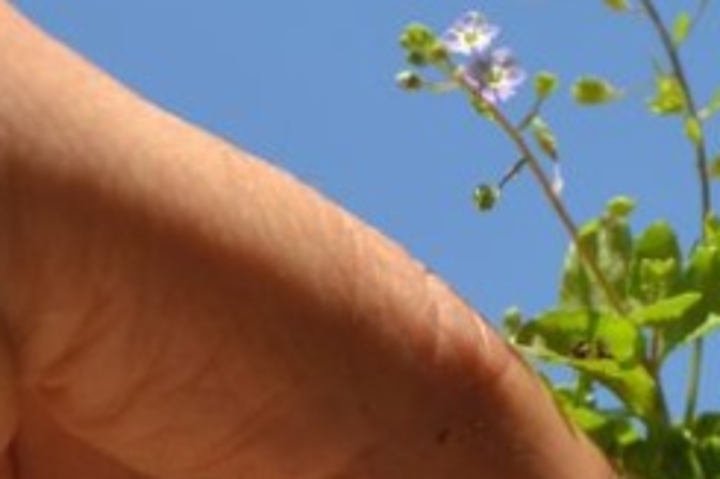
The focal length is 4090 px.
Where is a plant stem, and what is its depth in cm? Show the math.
Position in the image: (548, 192)
Edges: (459, 71), (624, 315)
Apparent span = √((624 − 459)² + (315 − 71)²) = 295 px
Real span ≈ 2.4 cm
Distance from the camera = focal length × real span ÷ apparent span = 4090 × 2.4 ÷ 295 = 33.3 cm
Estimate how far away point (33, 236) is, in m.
0.303
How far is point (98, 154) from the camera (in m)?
0.304
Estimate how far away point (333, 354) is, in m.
0.314
